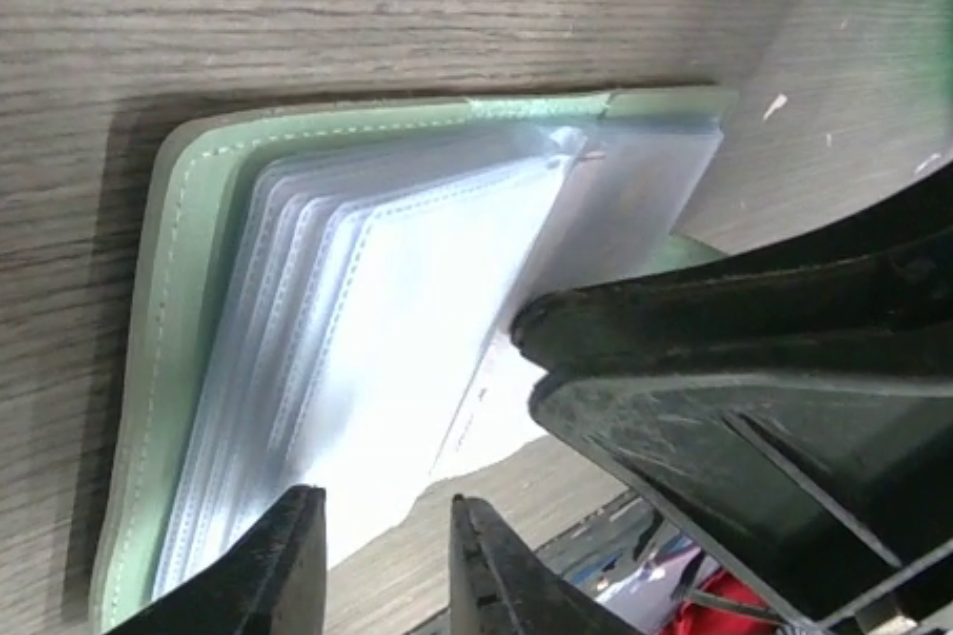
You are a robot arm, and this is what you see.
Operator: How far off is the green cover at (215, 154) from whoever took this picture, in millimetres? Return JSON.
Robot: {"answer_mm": 112}
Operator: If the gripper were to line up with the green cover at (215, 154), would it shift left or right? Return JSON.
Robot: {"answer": "left"}
